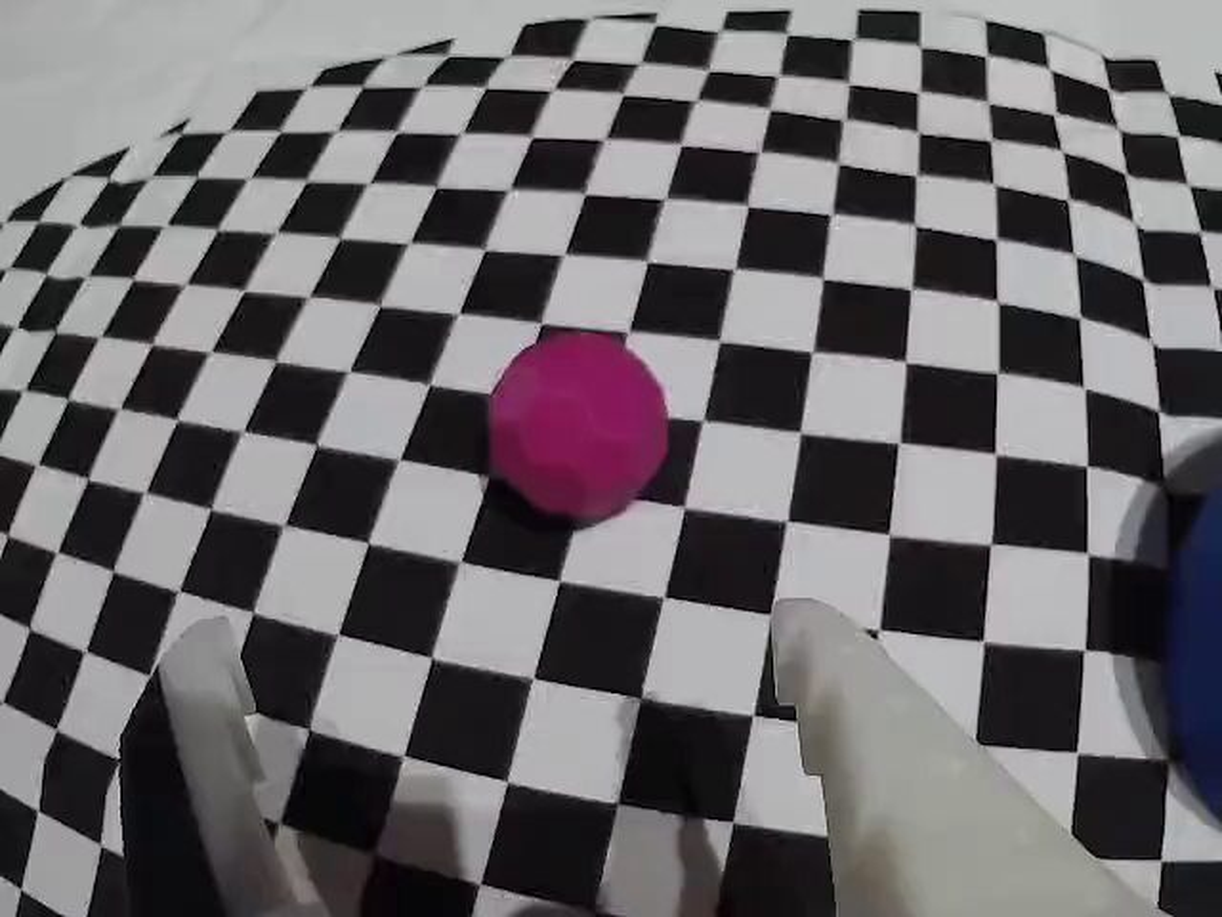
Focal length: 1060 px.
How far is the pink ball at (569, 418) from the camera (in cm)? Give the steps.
True size ~ 3.3 cm
Endpoints: (508, 367), (646, 481)
Size in the image = sqrt((646 - 508)**2 + (481 - 367)**2) = 179 px
Depth = focal length * true size / size in the image = 1060 * 3.3 / 179 = 19.5 cm
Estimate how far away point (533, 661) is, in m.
0.187
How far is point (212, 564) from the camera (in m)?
0.200
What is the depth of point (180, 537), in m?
0.203
